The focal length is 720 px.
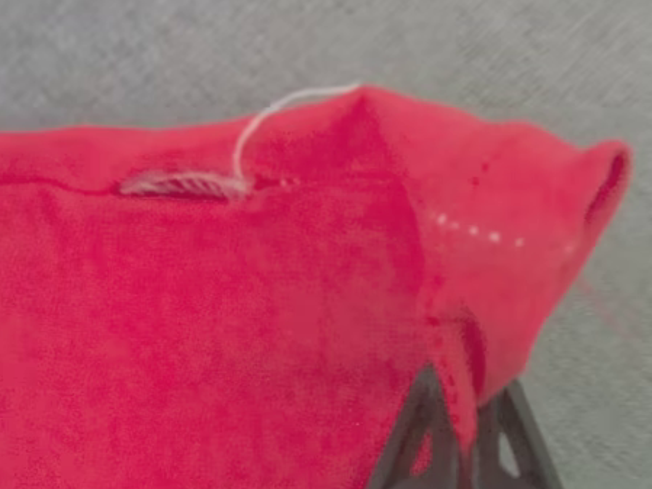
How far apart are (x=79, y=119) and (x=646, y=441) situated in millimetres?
141

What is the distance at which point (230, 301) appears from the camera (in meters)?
0.14

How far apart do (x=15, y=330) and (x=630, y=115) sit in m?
0.14

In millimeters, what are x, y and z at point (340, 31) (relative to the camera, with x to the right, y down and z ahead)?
(4, -49, 167)

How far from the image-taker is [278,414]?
0.14m

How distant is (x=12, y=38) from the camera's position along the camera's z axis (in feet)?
0.55

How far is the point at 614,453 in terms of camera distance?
0.488 ft

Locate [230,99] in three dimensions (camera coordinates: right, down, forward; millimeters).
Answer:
(-20, -32, 164)

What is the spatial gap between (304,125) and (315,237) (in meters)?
0.02

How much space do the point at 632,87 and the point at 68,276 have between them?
0.430 feet

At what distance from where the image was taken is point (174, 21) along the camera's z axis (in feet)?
0.55

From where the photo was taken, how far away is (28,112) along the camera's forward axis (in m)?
0.16

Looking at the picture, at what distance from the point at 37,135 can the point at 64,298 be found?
0.03 m

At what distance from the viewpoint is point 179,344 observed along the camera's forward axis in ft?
0.47

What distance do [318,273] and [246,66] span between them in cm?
5.3

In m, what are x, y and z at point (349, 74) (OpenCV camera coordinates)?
(0.006, -0.038, 0.164)

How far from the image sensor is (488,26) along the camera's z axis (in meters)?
0.17

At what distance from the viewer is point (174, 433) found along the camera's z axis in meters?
0.14
